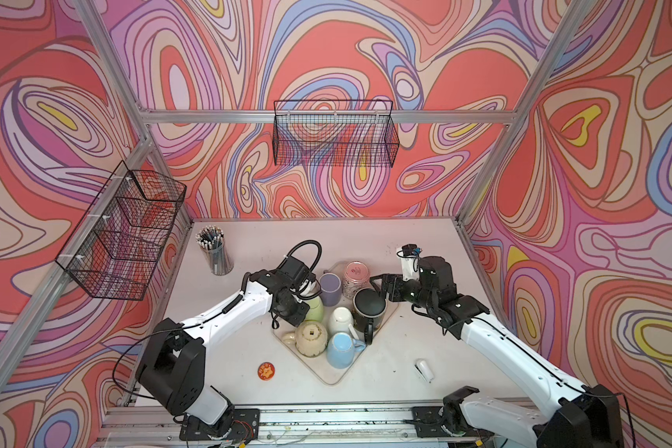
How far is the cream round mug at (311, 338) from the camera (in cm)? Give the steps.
True size ≈ 10.1 cm
Endpoints: (311, 320), (311, 357)
Size in the image = 357 - 320 = 37 px
Focal length ≈ 290 px
Distance from the camera = focal length · true size / size in the image = 290 · 10.1 / 37 = 79.2 cm
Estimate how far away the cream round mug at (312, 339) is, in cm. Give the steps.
True size ≈ 10.0 cm
Endpoints: (294, 339), (329, 339)
Size in the image = 329 - 294 = 35 px
Distance from the camera = focal length · true size / size in the image = 290 · 10.0 / 35 = 82.9 cm
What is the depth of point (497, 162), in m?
1.027
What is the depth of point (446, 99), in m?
0.905
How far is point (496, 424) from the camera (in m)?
0.556
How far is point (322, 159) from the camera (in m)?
1.073
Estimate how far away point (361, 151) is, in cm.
103.5
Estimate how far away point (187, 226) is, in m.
1.250
